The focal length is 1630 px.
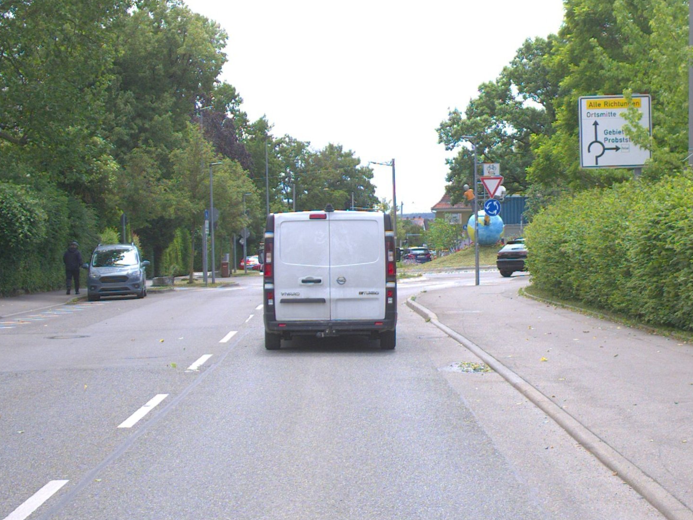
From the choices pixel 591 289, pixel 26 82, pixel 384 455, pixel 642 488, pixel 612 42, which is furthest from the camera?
pixel 26 82

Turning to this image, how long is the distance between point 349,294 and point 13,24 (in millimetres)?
44030

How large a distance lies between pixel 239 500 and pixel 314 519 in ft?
2.58

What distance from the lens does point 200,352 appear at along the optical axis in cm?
2162

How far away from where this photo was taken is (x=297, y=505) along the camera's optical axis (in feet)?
30.6

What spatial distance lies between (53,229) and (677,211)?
2898 cm

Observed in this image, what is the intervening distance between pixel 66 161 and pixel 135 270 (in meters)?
12.6

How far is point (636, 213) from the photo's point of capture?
27508 millimetres

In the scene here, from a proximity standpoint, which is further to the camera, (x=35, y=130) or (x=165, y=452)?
(x=35, y=130)

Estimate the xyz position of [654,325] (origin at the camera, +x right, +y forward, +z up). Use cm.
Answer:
(472, 2487, -99)

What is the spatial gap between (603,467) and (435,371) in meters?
7.64

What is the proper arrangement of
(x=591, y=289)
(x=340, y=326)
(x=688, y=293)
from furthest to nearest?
(x=591, y=289), (x=688, y=293), (x=340, y=326)

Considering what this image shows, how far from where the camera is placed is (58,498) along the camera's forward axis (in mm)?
9534

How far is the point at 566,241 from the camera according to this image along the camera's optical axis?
37033 mm

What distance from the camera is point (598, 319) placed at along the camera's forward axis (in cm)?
2680

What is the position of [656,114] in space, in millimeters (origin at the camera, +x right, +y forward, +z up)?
(6476, 33922, 3013)

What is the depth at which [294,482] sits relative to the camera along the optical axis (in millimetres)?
10203

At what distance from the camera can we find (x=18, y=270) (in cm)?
4860

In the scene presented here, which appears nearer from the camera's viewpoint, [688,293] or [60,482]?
[60,482]

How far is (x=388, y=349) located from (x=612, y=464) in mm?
10752

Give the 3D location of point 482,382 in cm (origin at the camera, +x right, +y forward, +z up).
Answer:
(142, 1700, -127)

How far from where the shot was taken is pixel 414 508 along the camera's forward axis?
30.3 ft

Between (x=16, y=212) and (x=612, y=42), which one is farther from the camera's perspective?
(x=16, y=212)
